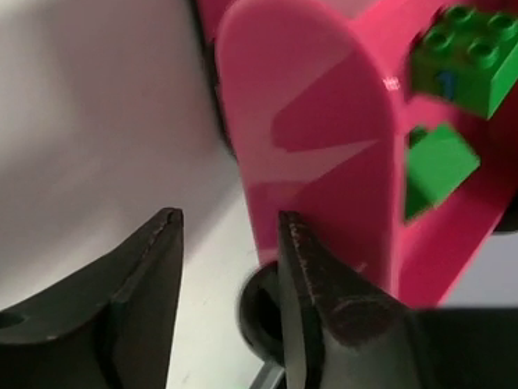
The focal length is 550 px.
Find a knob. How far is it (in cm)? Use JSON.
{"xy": [259, 311], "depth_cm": 15.3}
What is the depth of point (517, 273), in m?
0.662
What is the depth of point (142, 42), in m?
0.254
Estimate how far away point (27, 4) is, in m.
0.193
